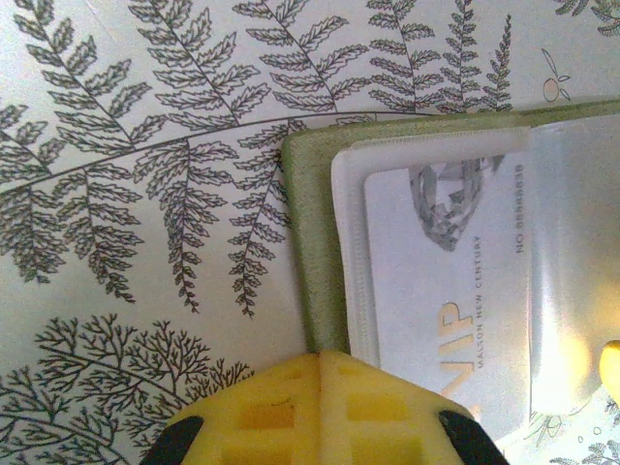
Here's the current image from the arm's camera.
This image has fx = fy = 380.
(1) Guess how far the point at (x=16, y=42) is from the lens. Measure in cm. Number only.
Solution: 6.3
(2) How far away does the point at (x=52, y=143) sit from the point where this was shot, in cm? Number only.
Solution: 6.6
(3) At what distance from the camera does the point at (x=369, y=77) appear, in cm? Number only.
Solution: 9.4
